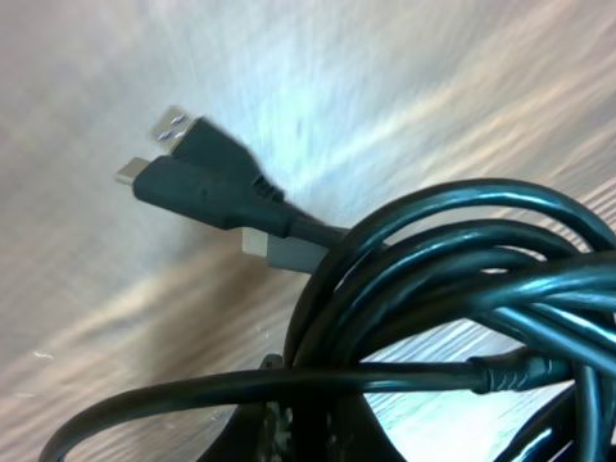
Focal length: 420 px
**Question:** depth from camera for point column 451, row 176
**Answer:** About 200 millimetres

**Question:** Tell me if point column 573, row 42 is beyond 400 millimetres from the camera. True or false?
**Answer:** False

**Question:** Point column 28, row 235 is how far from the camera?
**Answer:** About 188 millimetres

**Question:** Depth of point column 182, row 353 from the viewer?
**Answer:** About 193 millimetres

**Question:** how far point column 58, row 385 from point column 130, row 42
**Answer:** About 159 millimetres

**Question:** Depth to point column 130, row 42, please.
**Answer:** About 189 millimetres

